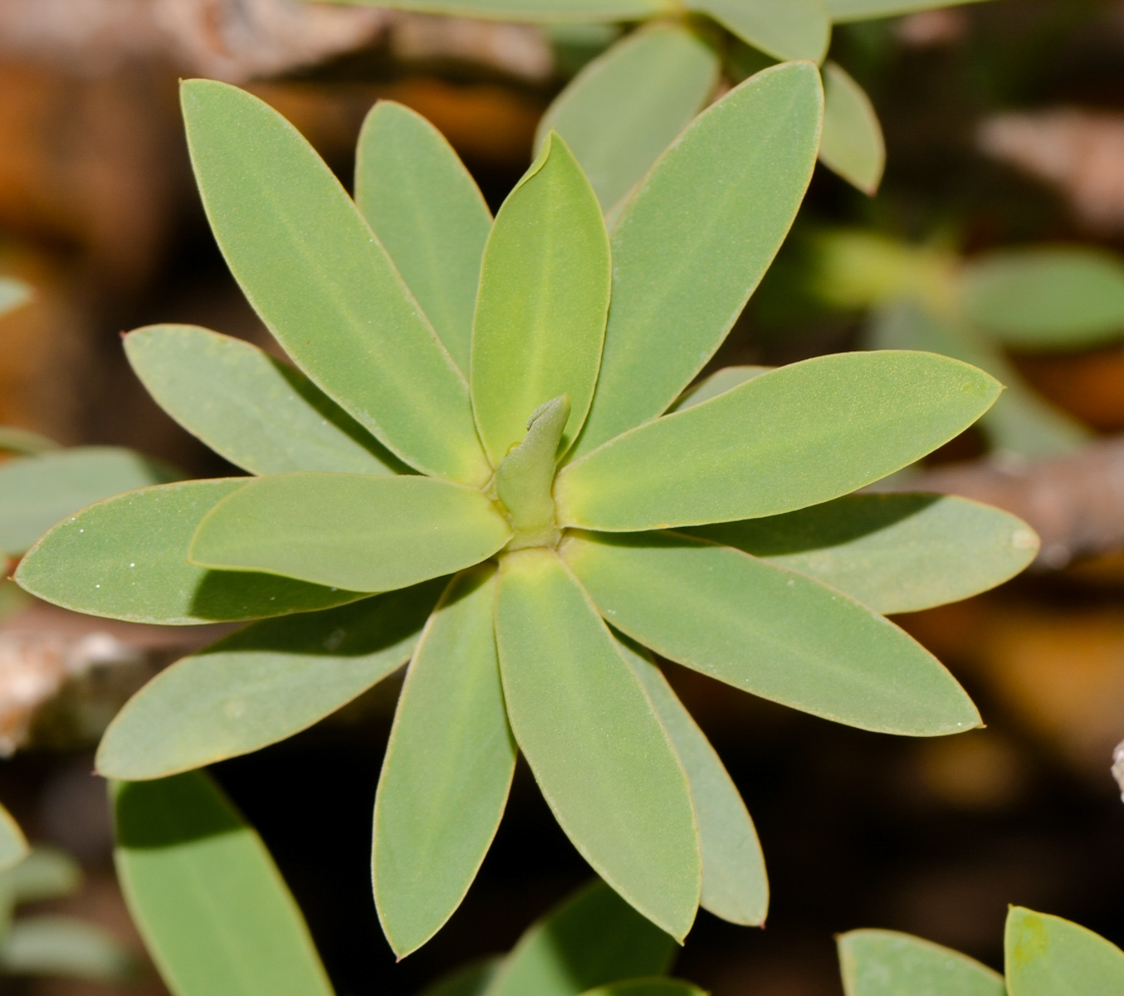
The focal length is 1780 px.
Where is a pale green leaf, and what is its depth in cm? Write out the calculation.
Position in the image: (777, 443)
Opposite edges: (558, 504), (996, 383)
Apparent size = sqrt((996 - 558)^2 + (504 - 383)^2) = 454 px
Actual size: about 3.4 cm
Distance from the camera = focal length * actual size / apparent size = 1780 * 3.4 / 454 = 13.3 cm
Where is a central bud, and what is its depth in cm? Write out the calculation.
Position in the image: (534, 478)
Opposite edges: (521, 549), (548, 402)
Apparent size = sqrt((548 - 521)^2 + (549 - 402)^2) = 149 px
Actual size: about 1.1 cm
Distance from the camera = focal length * actual size / apparent size = 1780 * 1.1 / 149 = 13.1 cm
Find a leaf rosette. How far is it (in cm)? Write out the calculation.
Position in the image: (529, 495)
Opposite edges: (135, 368), (1024, 565)
Apparent size = sqrt((1024 - 135)^2 + (565 - 368)^2) = 911 px
Actual size: about 7.0 cm
Distance from the camera = focal length * actual size / apparent size = 1780 * 7.0 / 911 = 13.7 cm
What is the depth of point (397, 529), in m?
0.131
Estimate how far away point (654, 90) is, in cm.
16.2
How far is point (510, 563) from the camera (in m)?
0.141
